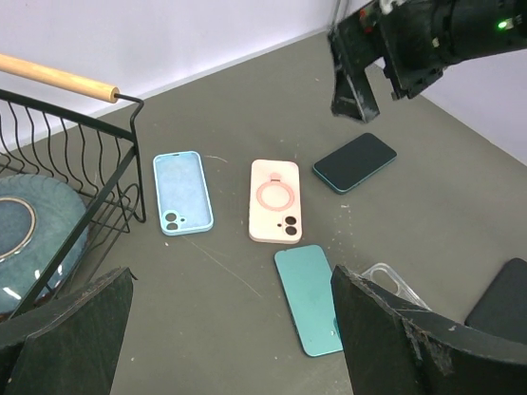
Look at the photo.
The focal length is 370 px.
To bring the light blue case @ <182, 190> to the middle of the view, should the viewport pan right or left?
left

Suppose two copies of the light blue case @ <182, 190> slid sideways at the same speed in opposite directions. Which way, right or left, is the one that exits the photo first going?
left

